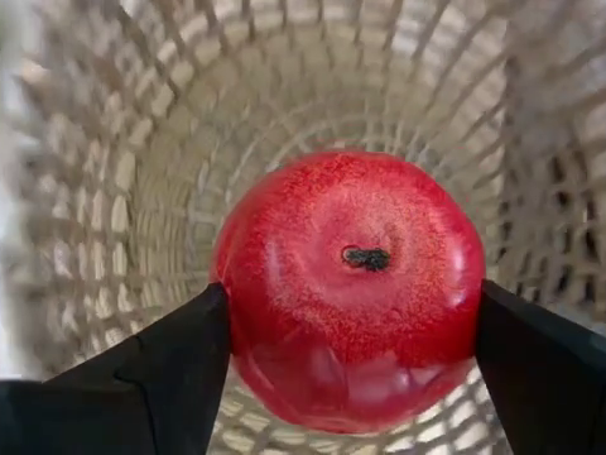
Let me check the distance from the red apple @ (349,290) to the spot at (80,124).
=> 26.3cm
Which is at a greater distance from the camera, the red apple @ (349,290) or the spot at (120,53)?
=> the spot at (120,53)
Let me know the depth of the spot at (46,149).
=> 27.3cm
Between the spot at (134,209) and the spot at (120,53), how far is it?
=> 10.9cm
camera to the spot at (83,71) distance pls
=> 28.1cm
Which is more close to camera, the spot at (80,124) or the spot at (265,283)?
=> the spot at (265,283)
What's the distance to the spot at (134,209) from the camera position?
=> 29.1cm
